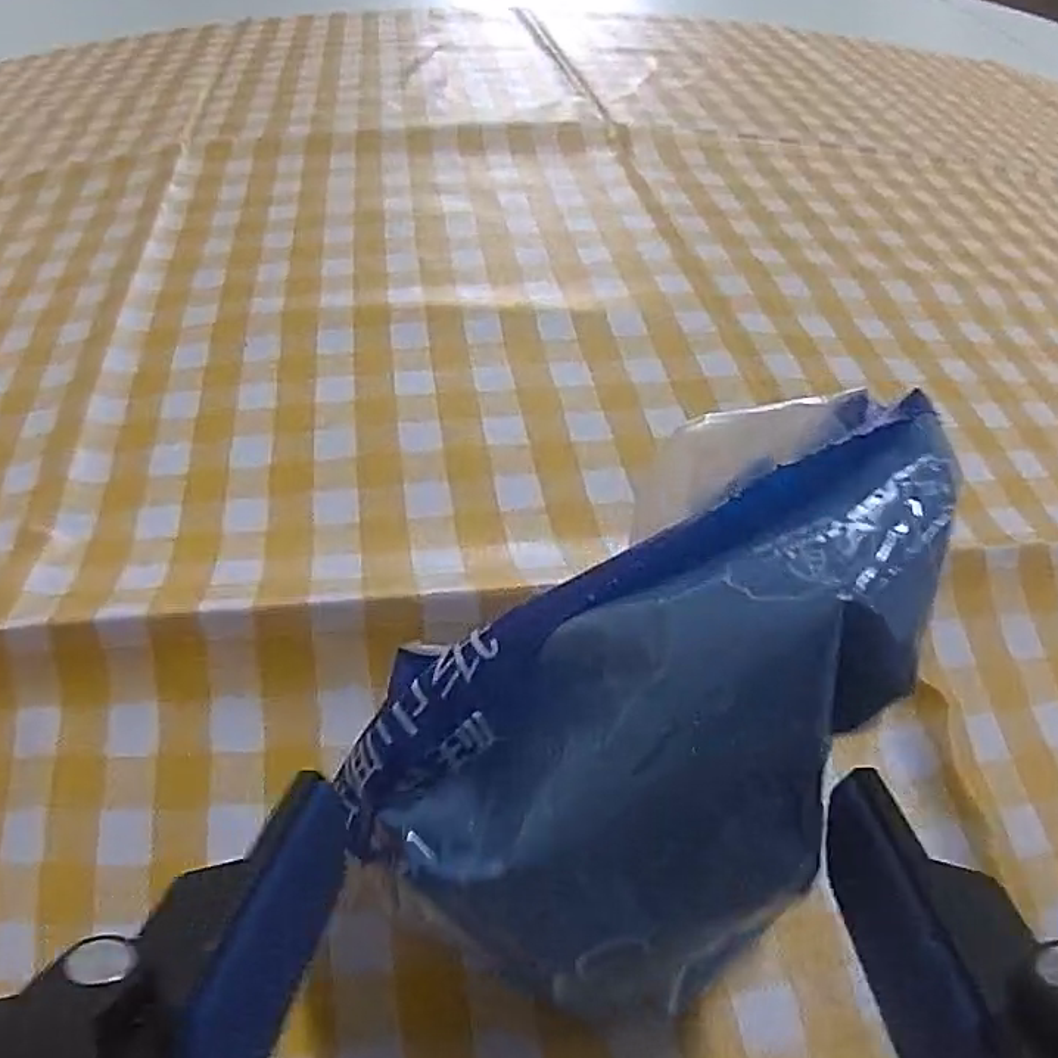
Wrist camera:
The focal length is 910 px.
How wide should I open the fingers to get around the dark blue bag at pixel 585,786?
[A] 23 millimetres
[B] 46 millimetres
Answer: B
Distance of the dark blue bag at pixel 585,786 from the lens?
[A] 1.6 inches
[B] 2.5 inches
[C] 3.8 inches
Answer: C
